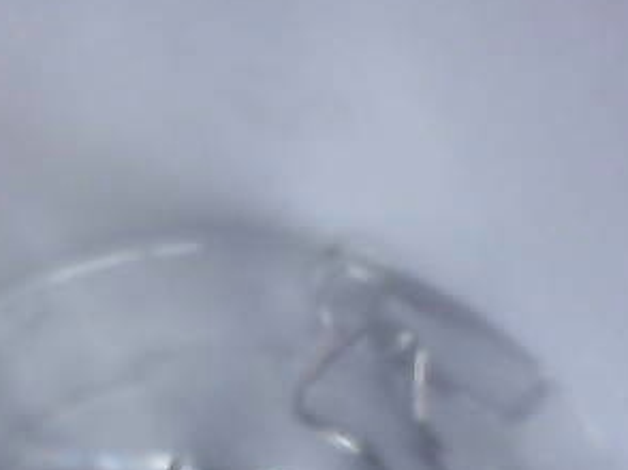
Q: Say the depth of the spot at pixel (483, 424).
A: Approximately 10.7 centimetres.
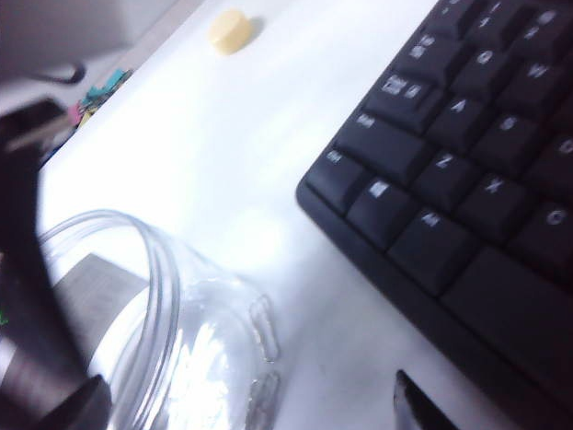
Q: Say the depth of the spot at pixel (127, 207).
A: Approximately 25.5 centimetres.
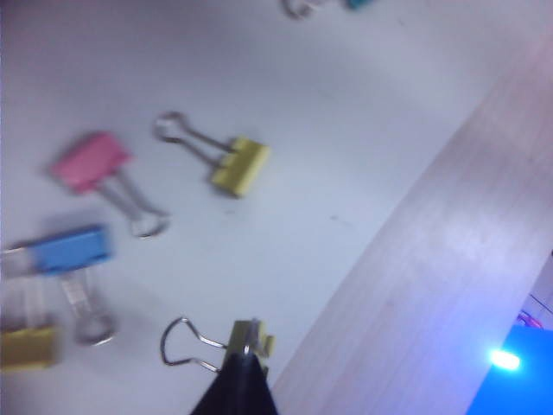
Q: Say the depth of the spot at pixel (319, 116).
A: Approximately 19.8 centimetres.
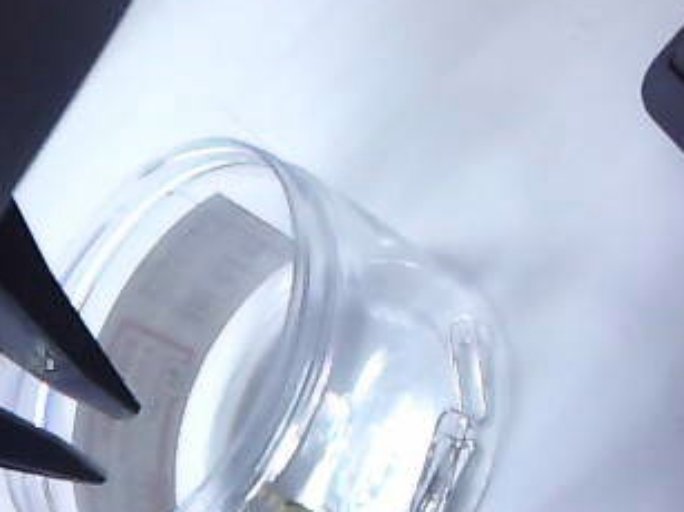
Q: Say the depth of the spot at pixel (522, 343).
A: Approximately 23.4 centimetres.
